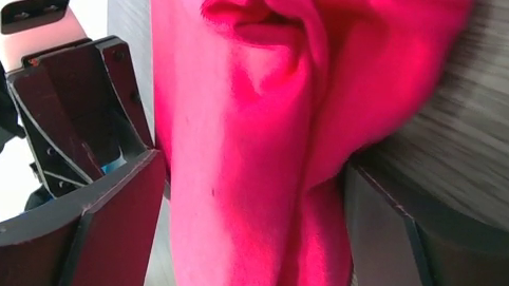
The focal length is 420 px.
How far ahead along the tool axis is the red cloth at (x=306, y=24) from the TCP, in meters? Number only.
0.007
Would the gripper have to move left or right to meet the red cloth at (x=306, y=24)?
right
